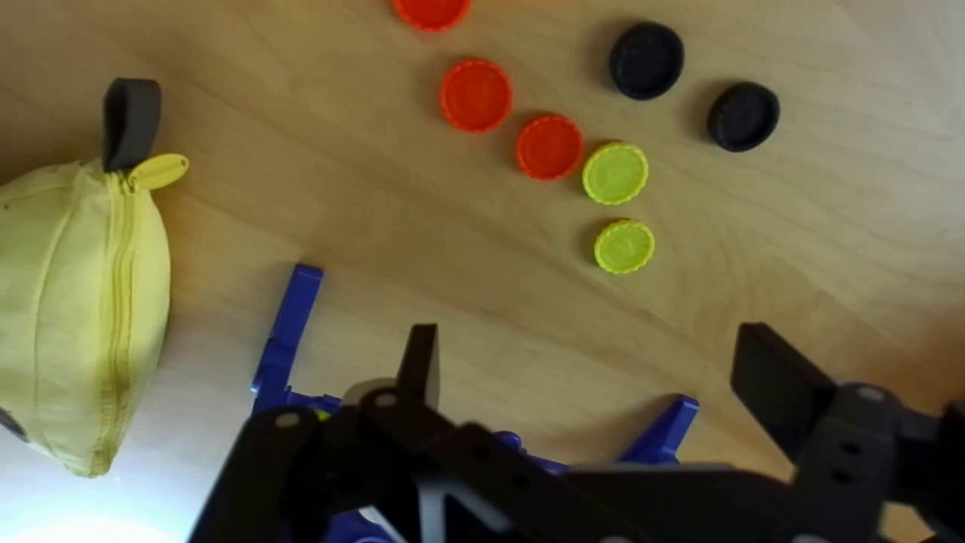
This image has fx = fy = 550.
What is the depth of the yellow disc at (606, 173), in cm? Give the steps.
True span ≈ 3.2 cm
Opposite edges: (583, 173), (647, 173)
Apparent span = 647 - 583 = 64 px
Depth = focal length * true span / apparent span = 550 * 3.2 / 64 = 27.5 cm
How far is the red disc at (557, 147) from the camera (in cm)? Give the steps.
True span ≈ 3.1 cm
Opposite edges: (516, 147), (583, 147)
Apparent span = 583 - 516 = 67 px
Depth = focal length * true span / apparent span = 550 * 3.1 / 67 = 25.4 cm
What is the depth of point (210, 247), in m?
0.285
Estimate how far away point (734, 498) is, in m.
0.089
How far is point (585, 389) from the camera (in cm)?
37.1
